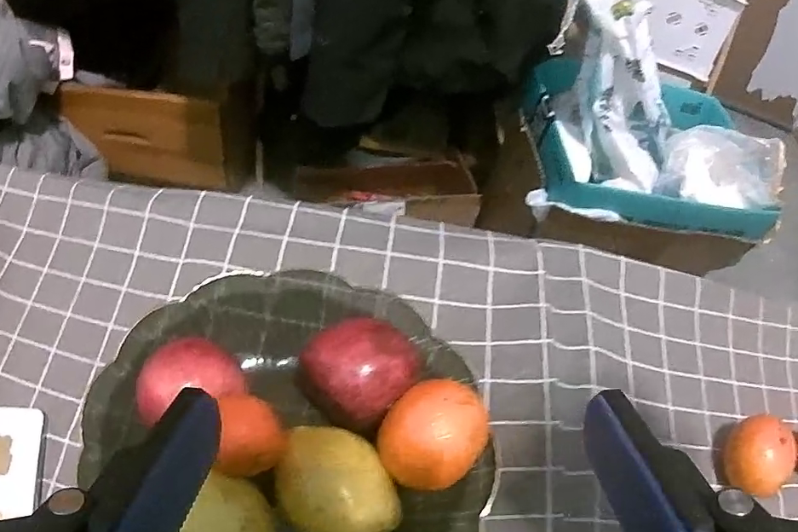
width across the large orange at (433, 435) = 6.2cm
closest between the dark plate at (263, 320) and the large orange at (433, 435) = the large orange
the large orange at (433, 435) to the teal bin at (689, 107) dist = 74.8cm
